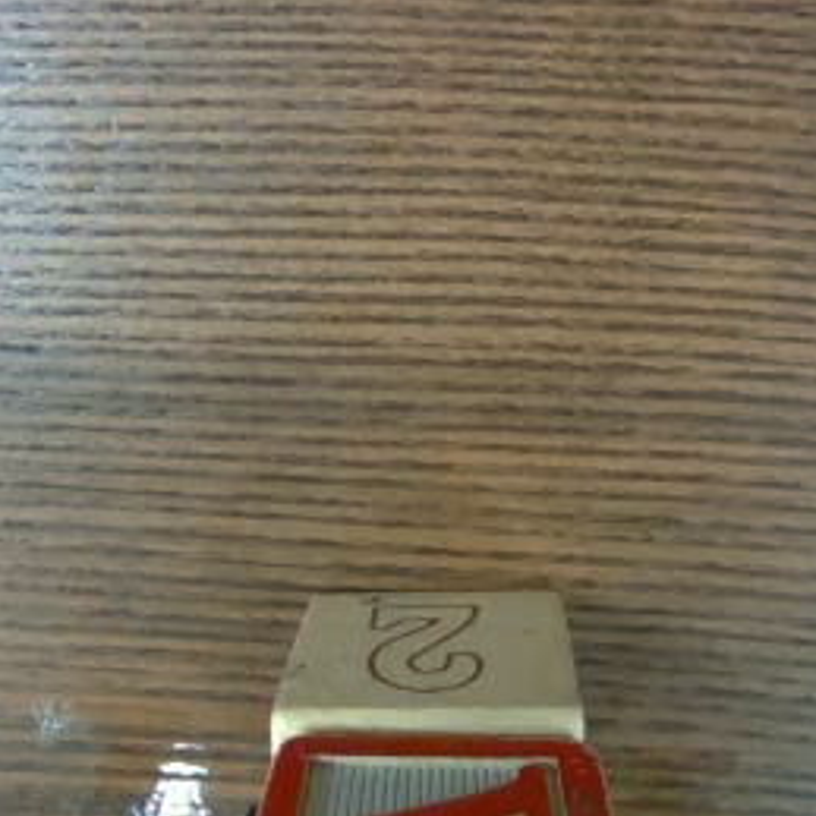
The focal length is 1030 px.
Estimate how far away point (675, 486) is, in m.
0.12
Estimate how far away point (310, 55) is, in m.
0.11
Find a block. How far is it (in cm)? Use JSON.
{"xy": [417, 663], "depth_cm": 10.8}
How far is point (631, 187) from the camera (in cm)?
11.0
